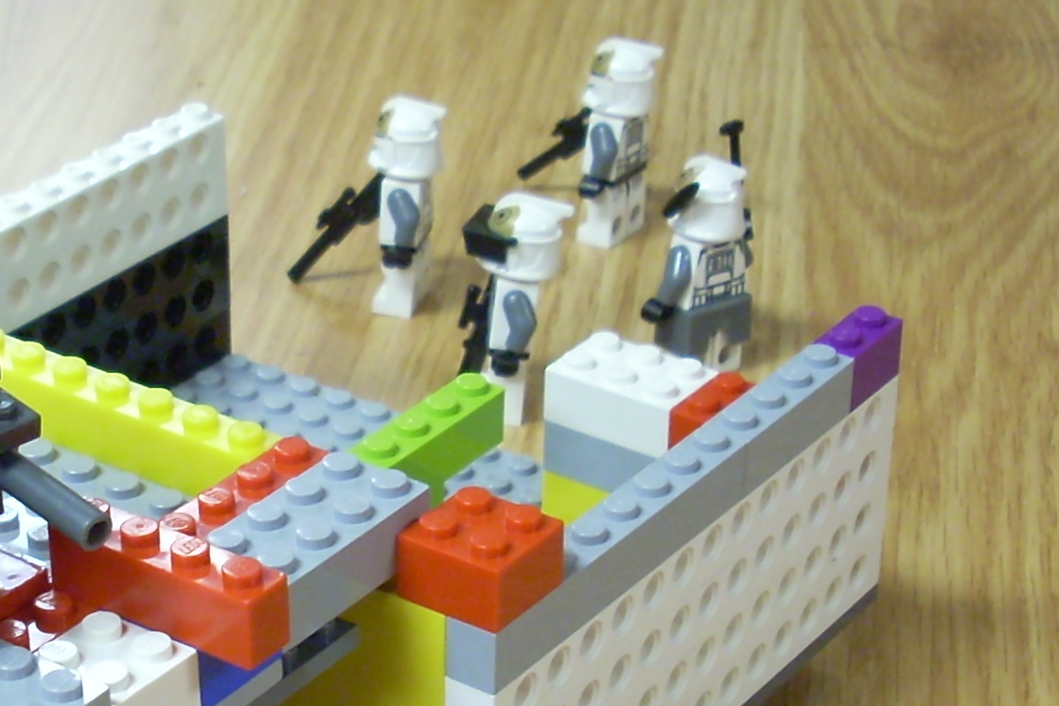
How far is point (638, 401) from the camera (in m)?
0.469
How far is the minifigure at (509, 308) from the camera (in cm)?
54.4
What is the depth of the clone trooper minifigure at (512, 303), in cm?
54.4
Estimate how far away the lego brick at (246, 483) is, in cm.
37.7
